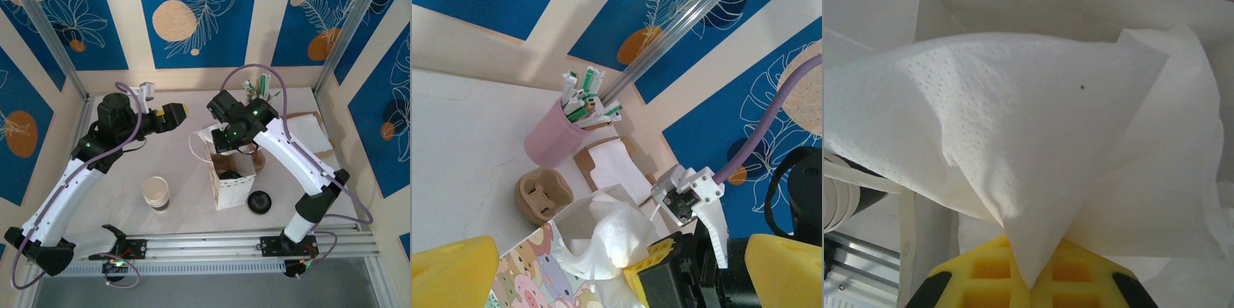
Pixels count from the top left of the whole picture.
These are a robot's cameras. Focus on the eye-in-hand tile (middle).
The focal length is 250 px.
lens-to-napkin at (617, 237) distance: 23.5 cm
